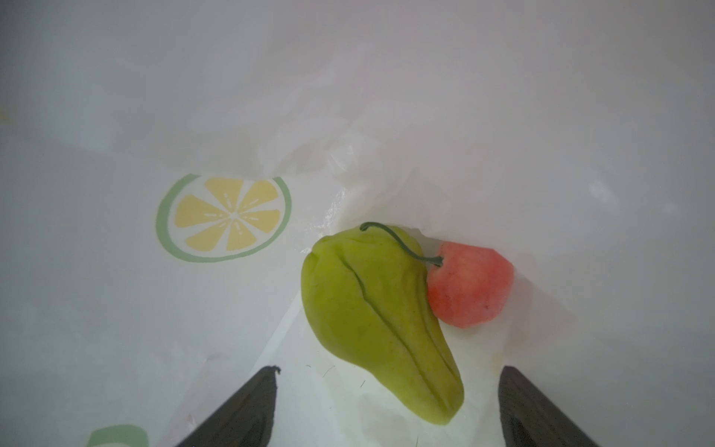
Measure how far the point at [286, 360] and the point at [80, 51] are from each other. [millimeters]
About 324mm.
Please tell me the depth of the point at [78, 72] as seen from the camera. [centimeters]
About 23.9cm.
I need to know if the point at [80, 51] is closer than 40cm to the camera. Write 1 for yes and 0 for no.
1
